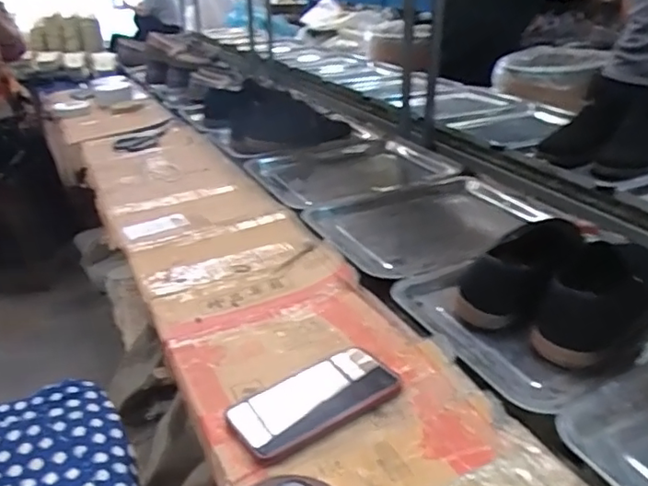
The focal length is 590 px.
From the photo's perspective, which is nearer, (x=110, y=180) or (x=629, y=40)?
(x=110, y=180)

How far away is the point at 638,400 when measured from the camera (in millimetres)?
584

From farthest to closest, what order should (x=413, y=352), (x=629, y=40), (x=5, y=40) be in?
(x=629, y=40) > (x=5, y=40) > (x=413, y=352)

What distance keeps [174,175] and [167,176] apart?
0.054ft

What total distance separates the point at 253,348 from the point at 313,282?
15.9cm

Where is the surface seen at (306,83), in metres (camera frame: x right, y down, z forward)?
(-0.070, -0.610, 2.261)

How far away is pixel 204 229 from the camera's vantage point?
0.989m

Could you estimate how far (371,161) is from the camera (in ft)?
4.394

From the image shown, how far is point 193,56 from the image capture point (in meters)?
2.075

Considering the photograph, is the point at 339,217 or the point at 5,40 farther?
the point at 5,40

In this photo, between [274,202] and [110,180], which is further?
[110,180]

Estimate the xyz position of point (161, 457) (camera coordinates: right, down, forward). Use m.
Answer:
(-0.332, 0.439, 1.200)

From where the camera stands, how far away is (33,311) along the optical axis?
1989 millimetres

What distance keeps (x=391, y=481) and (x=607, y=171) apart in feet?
3.135

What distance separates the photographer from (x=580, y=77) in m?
2.278

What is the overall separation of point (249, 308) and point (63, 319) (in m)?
1.430

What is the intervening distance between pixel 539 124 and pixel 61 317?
5.363ft

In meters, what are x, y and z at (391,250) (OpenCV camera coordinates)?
(0.109, 0.013, 0.959)

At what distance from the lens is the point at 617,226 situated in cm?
104.4

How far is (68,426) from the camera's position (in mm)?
679

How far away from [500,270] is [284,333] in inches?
10.45

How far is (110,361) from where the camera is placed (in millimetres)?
1846

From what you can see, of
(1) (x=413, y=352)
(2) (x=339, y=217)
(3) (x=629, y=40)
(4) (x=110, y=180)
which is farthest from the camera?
(3) (x=629, y=40)
